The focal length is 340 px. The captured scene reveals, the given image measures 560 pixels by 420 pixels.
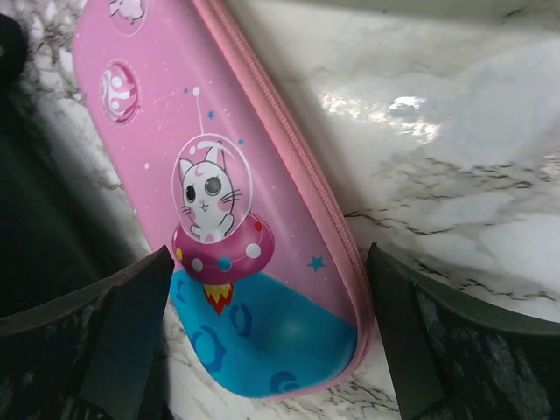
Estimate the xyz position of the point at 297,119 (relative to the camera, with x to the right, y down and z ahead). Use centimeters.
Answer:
(0.7, -4.4, 16.5)

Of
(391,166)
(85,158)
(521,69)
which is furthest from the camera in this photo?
(85,158)

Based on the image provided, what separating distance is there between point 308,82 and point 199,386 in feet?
0.667

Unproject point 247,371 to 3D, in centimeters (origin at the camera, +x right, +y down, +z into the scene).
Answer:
(-1.5, 6.7, 14.4)

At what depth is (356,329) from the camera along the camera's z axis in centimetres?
12.7

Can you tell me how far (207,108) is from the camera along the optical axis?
13.7cm

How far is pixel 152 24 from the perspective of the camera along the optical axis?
14.6 cm

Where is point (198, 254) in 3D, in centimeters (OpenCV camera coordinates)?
(-3.7, 1.9, 15.1)

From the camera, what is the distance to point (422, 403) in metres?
0.094

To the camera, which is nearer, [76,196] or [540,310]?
[540,310]

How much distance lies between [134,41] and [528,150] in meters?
0.168

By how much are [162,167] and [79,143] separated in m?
0.147

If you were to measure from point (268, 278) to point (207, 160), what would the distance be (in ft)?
0.177

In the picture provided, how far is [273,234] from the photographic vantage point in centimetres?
12.9

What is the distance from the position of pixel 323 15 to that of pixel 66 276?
22.1 centimetres

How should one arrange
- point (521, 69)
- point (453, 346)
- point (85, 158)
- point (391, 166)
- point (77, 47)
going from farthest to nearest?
point (85, 158)
point (77, 47)
point (391, 166)
point (521, 69)
point (453, 346)

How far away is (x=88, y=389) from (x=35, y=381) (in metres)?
0.021

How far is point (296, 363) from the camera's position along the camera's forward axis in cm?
13.4

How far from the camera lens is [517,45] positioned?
11.8 cm

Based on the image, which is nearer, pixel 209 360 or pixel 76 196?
pixel 209 360

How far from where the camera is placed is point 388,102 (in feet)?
0.469

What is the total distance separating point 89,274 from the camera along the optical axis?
0.768 ft

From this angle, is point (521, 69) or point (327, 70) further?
point (327, 70)
